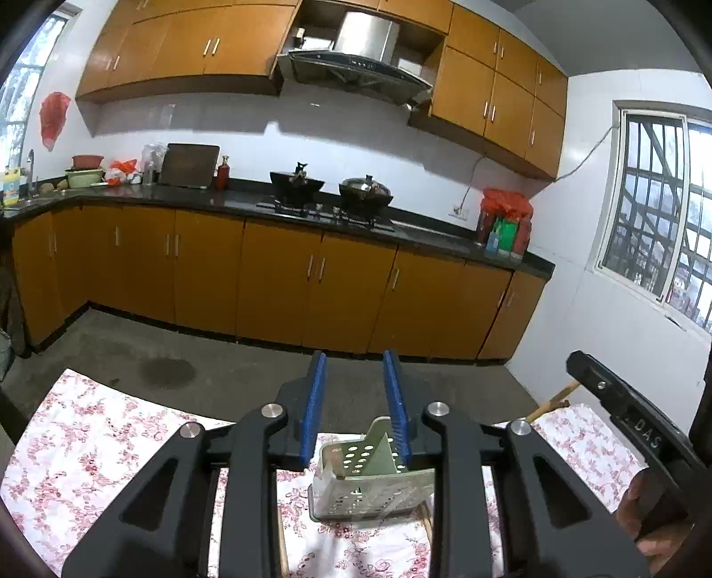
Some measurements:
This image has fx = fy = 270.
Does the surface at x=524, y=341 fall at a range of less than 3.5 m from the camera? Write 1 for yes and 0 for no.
1

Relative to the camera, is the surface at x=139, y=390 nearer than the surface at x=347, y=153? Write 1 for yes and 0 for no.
1

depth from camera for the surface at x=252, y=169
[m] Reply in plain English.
Maybe 1.59 m.

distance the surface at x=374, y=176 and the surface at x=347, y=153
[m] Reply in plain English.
About 0.24 m apart.

